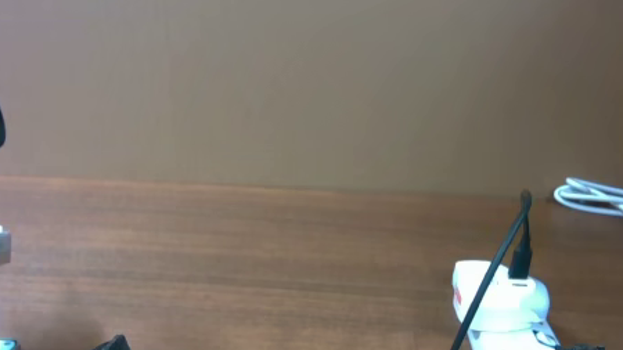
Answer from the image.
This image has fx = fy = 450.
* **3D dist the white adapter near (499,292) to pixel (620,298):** 7 inches
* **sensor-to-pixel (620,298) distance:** 16 inches
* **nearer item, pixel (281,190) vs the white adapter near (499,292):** the white adapter near (499,292)
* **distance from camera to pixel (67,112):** 25 inches
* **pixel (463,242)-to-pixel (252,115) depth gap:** 4 inches
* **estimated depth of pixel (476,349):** 13 inches
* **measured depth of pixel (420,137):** 24 inches
